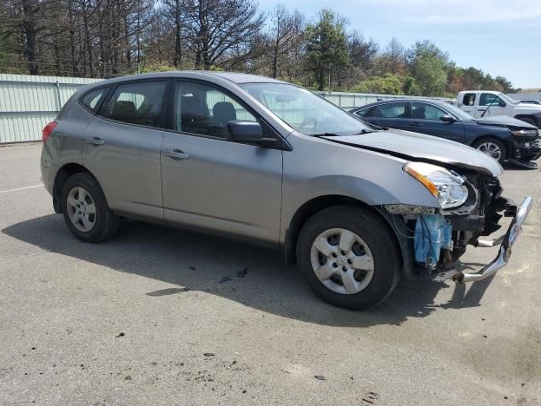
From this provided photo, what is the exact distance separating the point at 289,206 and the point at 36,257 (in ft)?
9.15

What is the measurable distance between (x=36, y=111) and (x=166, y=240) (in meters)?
13.7

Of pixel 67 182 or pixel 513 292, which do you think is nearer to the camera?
pixel 513 292

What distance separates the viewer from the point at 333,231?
3689 millimetres

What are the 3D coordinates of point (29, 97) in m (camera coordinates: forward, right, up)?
(16.46, -8.17, 3.58)

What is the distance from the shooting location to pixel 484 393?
2.78m

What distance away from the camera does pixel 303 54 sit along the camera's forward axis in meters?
38.8

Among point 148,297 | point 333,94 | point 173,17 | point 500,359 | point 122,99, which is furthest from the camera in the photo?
point 173,17

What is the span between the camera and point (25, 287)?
4.17 metres

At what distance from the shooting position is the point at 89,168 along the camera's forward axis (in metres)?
5.07

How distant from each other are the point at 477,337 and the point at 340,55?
35900mm

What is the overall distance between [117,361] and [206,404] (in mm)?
740

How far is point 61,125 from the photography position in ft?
17.6

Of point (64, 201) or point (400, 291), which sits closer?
point (400, 291)

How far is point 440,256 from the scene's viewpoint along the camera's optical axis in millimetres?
3678

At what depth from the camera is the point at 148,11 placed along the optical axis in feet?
103

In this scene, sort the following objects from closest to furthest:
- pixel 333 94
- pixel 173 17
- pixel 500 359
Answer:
pixel 500 359, pixel 333 94, pixel 173 17

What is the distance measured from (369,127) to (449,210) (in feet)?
5.32

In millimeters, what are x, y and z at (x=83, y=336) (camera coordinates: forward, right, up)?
(3355, -1290, -921)

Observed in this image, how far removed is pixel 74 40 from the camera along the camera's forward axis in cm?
2697

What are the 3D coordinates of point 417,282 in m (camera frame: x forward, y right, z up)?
(4.36, 1.32, -0.71)

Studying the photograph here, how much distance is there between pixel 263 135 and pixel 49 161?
2833 millimetres

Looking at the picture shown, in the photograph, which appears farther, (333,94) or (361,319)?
(333,94)
